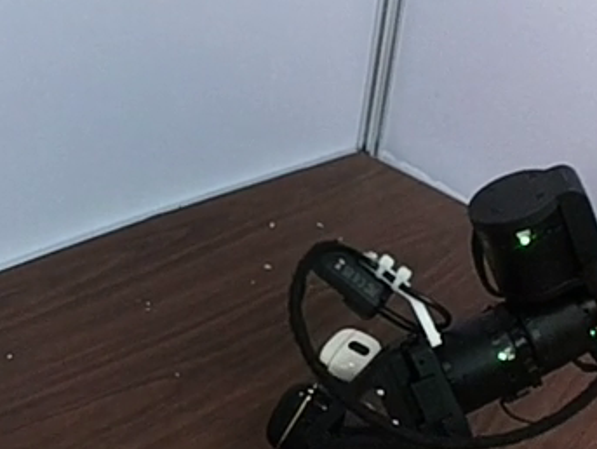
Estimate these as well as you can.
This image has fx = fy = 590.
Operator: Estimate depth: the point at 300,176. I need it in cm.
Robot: 82.6 cm.
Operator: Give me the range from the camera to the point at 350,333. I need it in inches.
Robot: 19.9 in.
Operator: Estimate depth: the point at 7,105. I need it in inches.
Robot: 21.1 in.
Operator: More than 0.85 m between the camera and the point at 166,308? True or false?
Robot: False.
